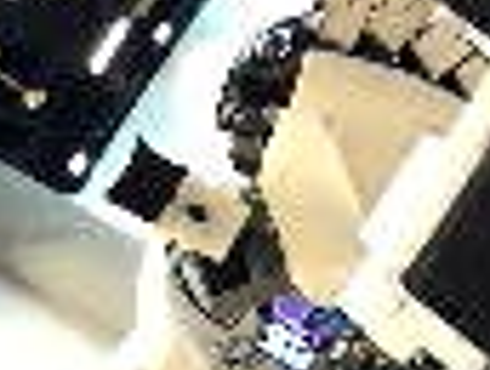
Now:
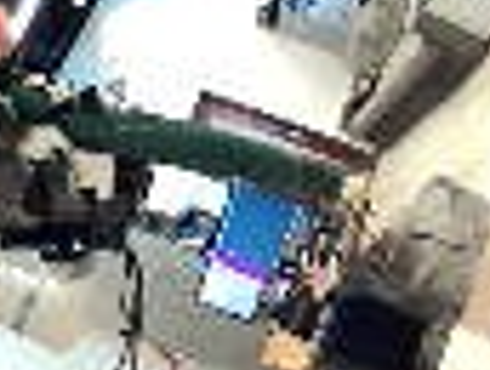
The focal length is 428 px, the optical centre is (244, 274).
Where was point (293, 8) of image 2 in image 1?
hidden
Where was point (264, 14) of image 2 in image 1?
hidden
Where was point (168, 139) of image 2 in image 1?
moved
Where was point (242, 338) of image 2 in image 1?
out of view
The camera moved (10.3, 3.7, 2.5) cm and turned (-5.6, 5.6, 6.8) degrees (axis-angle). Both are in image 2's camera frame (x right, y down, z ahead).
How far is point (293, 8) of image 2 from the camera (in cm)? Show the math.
Same point in image 1: hidden, so can't triangulate
Estimated depth ≈ 408.2 cm
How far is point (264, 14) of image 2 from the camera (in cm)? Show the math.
Same point in image 1: hidden, so can't triangulate
Estimated depth ≈ 407.8 cm
